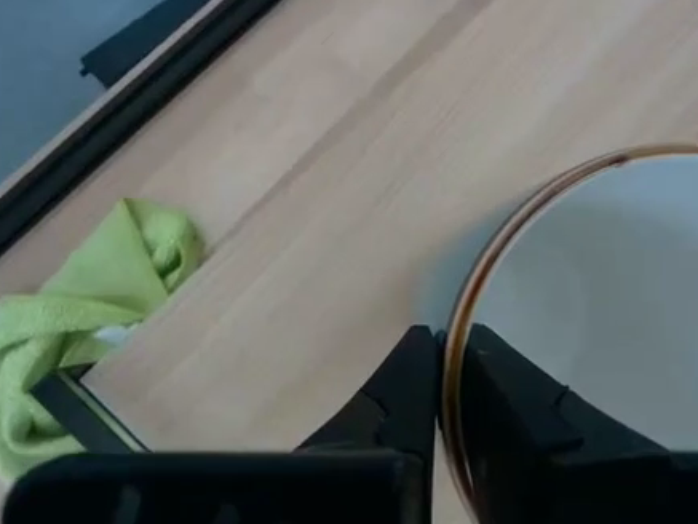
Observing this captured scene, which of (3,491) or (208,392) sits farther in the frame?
(3,491)

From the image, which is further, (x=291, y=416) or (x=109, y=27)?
(x=109, y=27)

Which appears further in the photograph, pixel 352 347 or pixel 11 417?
pixel 11 417

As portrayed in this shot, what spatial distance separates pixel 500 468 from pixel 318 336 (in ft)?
0.568

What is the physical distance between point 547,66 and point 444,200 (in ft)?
0.309

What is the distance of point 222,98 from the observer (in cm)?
39.9

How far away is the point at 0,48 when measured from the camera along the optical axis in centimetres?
123.6

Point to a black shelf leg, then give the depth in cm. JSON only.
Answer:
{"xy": [88, 417], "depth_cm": 20.0}

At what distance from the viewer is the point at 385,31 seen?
41.6 cm

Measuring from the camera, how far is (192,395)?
23.2cm

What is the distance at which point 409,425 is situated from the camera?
0.064 m

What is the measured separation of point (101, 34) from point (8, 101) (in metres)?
0.256

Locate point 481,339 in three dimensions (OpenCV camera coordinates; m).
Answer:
(0.024, 0.014, 0.093)

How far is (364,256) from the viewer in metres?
0.246

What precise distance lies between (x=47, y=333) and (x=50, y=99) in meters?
1.103

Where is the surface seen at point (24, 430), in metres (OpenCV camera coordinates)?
(-0.193, 0.101, 0.323)

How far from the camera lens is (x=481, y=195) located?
0.834ft

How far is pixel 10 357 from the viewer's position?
0.332 m
